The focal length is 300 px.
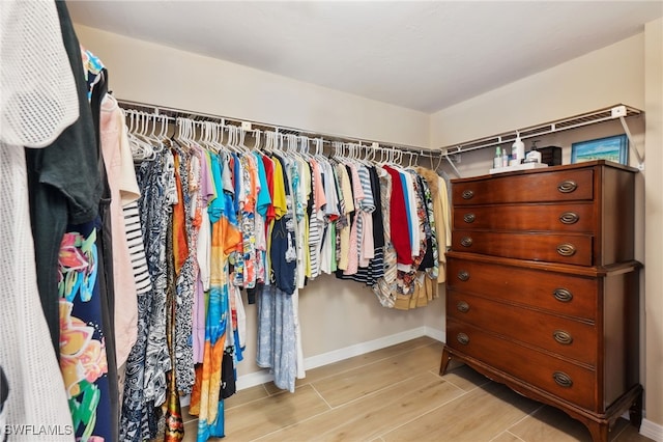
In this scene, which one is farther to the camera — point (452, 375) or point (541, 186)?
point (452, 375)

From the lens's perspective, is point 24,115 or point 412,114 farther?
point 412,114

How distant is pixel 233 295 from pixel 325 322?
104 centimetres

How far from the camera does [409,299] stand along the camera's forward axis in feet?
7.80

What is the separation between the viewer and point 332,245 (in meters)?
1.97

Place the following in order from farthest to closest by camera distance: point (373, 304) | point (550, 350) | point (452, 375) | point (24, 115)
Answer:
point (373, 304) > point (452, 375) > point (550, 350) > point (24, 115)

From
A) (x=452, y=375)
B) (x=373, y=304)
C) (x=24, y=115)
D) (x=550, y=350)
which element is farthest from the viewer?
(x=373, y=304)

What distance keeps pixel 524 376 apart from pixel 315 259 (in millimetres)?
1388

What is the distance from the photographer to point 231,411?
183 cm

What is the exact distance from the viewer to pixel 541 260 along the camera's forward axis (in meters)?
1.65

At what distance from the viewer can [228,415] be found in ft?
5.87

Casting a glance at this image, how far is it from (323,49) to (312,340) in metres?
2.08

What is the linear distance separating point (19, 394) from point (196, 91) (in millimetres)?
1794

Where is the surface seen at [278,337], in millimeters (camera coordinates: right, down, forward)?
(-337, 736, 1869)

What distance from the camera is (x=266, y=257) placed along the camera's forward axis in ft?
5.49

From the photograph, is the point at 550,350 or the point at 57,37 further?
the point at 550,350

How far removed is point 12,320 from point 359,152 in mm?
2147

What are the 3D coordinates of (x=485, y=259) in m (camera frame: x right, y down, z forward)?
(0.99, 0.25, 1.90)

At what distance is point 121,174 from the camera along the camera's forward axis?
3.08 ft

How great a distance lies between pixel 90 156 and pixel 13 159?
0.11 m

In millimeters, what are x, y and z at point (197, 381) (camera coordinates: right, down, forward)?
(-706, 843, 1559)

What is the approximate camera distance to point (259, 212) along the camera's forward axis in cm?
163

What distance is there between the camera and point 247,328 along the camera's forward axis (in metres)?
2.08
